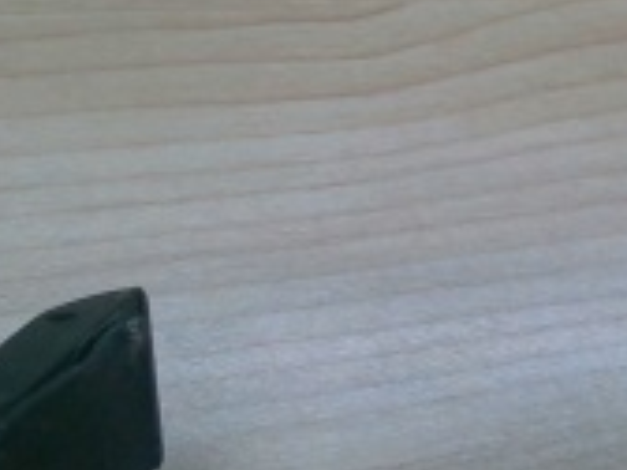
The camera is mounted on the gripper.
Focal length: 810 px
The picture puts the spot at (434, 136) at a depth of 13.9 cm.
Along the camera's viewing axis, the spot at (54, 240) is 12.8 cm out.
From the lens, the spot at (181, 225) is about 12.9 cm away.
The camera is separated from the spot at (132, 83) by 14.5 cm.
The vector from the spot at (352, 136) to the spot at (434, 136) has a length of 1.4 cm.
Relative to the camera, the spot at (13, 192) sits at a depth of 13.2 cm.
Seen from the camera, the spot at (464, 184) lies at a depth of 13.4 cm.
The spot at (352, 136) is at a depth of 13.9 cm.
